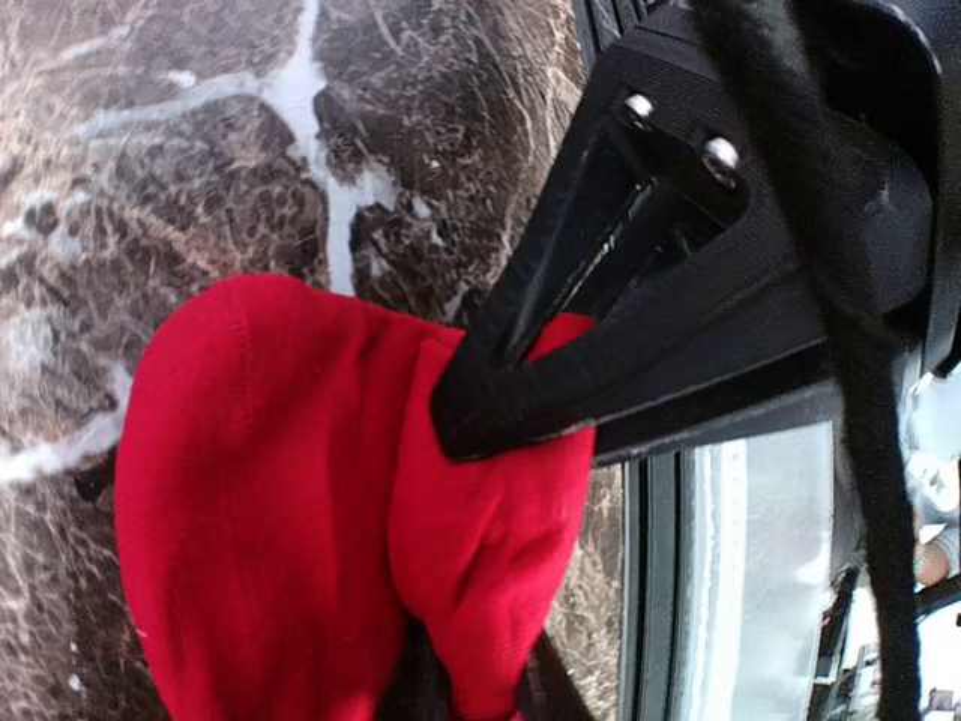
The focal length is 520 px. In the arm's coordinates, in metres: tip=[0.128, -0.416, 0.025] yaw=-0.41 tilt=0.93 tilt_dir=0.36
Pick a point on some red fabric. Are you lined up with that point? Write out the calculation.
Red fabric: at (295, 511)
Spot straight below the gripper: (438, 617)
Gap right in the image ≈ -0.033 m
Gap up in the image ≈ 0.026 m
Image right, in the arm's axes = (cos(yaw), sin(yaw)) = (cos(-0.41), sin(-0.41)) = (0.917, -0.399)
Image up, in the arm's axes = (-sin(yaw), cos(yaw)) = (0.399, 0.917)
Move = gap right × image right + gap up × image up = -0.033 × (0.917, -0.399) + 0.026 × (0.399, 0.917) = (-0.020, 0.037) m
Target = tip + move = (0.128, -0.416) + (-0.020, 0.037) = (0.108, -0.379) m
Length of the move = √((-0.020)² + 0.037²) = 0.042 m
Lined up (within 0.02 m)? 0.042 ≥ 0.02, so no
